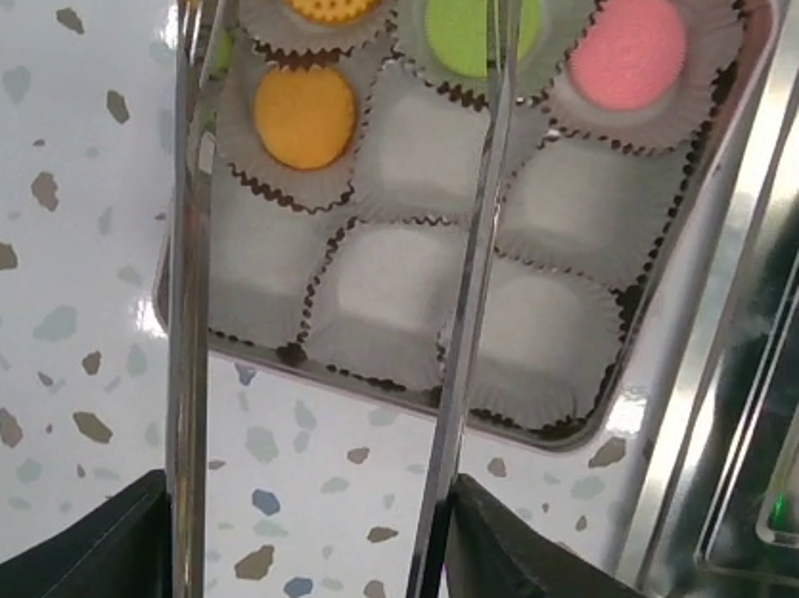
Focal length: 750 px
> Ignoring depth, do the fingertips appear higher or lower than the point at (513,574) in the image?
Higher
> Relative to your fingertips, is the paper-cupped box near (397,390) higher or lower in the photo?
Higher
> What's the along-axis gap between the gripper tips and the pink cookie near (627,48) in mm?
199
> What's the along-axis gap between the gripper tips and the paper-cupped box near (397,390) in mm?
121
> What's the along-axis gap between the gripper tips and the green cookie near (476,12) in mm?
207
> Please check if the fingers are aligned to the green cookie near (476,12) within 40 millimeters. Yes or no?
No
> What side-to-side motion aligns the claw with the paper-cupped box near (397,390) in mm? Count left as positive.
-28
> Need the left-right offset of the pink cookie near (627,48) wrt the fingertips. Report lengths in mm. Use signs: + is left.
-116
